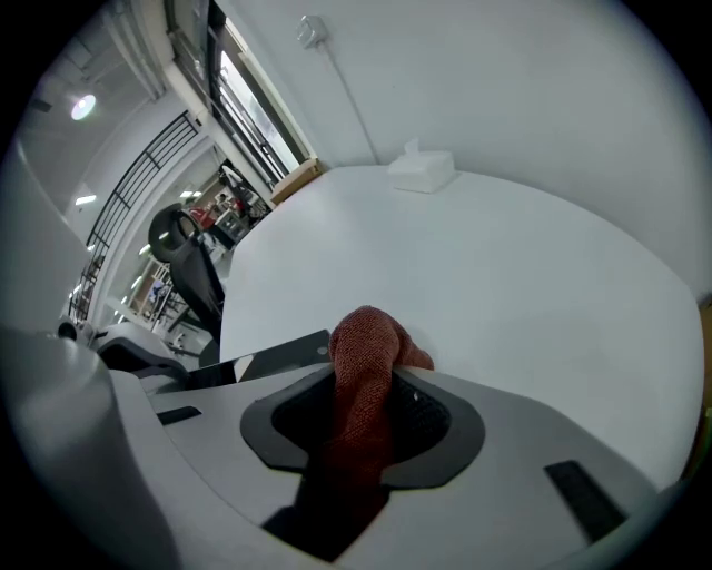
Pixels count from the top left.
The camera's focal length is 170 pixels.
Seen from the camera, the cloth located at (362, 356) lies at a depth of 87mm.
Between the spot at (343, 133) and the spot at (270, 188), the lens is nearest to the spot at (343, 133).
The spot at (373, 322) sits 99mm from the camera.
